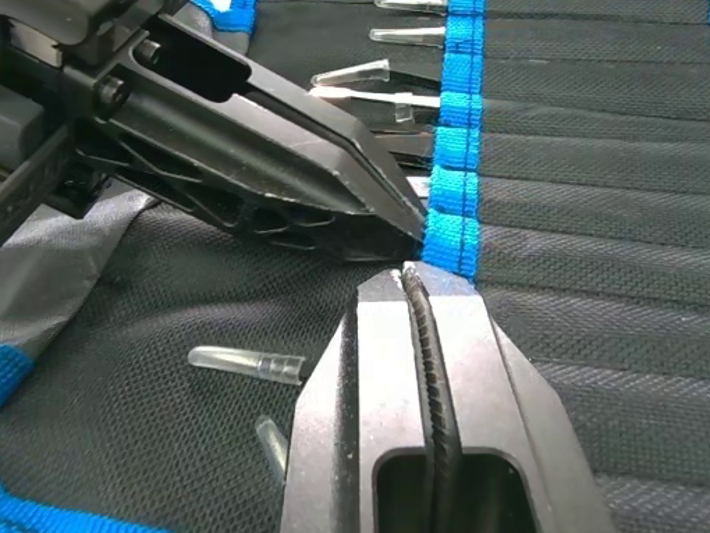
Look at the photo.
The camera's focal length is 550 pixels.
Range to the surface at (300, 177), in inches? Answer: Depth: 4.3 in.
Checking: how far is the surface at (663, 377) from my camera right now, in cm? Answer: 10.1 cm from the camera.
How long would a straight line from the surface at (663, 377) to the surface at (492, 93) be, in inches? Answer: Best guess: 3.8 in.
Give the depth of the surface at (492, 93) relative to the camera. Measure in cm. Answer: About 16.3 cm from the camera.
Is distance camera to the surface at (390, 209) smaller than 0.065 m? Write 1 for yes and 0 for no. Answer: 0
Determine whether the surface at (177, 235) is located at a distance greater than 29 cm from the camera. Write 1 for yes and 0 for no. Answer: 0
